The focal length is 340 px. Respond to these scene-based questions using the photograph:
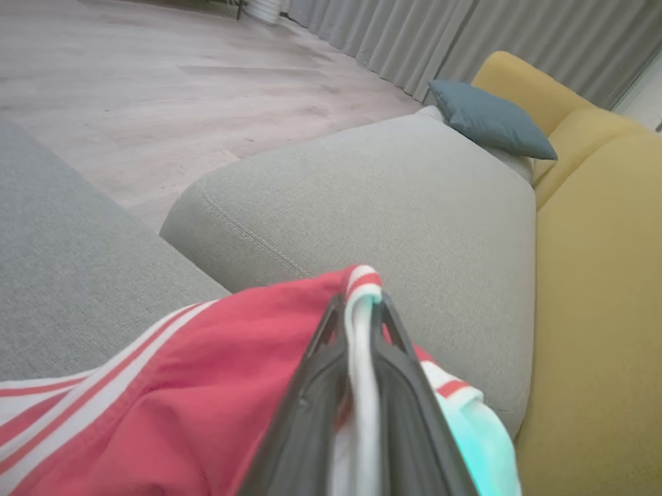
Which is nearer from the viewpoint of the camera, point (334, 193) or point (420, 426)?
point (420, 426)

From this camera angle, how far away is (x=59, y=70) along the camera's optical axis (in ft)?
3.922

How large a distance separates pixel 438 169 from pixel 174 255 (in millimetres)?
647

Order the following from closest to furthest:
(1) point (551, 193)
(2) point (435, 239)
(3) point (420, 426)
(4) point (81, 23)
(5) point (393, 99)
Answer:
(3) point (420, 426), (2) point (435, 239), (1) point (551, 193), (4) point (81, 23), (5) point (393, 99)

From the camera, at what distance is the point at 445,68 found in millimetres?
3098

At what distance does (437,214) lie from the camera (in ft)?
2.006

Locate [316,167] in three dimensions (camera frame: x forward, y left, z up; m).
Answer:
(0.571, 0.022, 0.131)

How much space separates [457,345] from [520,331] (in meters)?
0.155

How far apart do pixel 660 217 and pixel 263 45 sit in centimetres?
254.2

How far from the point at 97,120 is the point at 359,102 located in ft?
5.448

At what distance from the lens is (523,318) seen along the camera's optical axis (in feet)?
1.676

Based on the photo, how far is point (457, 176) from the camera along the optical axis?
826 mm

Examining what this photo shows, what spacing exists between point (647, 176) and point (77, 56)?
176.2 cm

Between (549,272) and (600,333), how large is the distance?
305 millimetres

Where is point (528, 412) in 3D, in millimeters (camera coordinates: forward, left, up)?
(422, -267, -223)

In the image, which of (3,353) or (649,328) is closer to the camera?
(3,353)

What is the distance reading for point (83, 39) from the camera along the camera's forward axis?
1.425m

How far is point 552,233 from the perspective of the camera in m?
0.843

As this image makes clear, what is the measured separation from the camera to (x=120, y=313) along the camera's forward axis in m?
0.248

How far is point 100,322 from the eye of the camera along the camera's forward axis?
9.27 inches

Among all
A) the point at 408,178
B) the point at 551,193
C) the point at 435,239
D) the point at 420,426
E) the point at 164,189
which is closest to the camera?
the point at 420,426

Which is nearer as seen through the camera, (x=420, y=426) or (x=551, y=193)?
(x=420, y=426)

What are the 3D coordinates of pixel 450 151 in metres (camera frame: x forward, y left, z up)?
(0.971, -0.342, 0.275)
